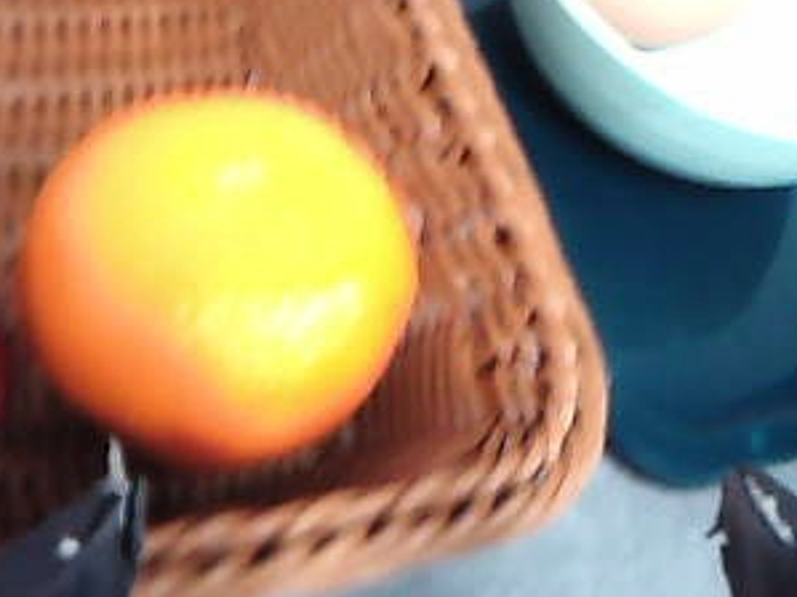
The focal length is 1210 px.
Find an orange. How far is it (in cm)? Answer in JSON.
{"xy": [217, 265], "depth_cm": 21.7}
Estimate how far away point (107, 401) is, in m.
0.221
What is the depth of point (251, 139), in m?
0.234
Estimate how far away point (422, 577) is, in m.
0.272
